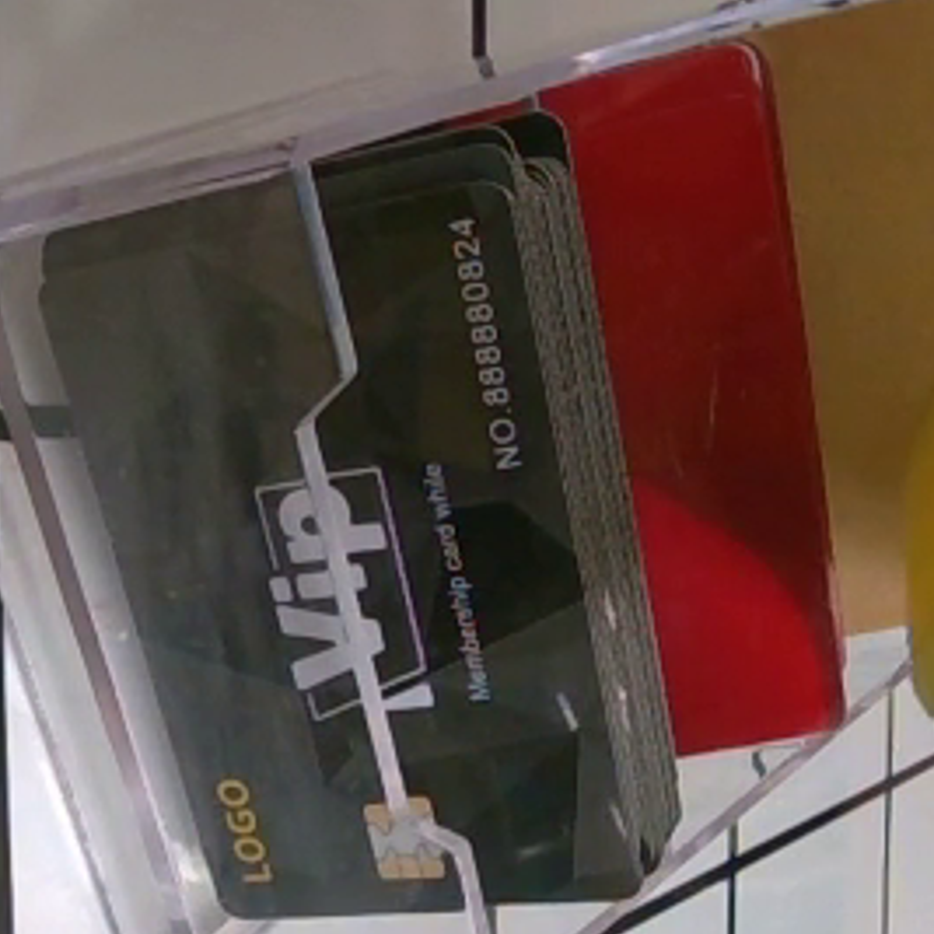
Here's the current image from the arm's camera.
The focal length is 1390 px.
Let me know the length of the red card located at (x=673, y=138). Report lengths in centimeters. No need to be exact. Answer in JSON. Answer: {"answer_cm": 9}
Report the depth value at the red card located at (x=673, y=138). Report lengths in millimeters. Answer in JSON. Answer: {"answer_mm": 155}
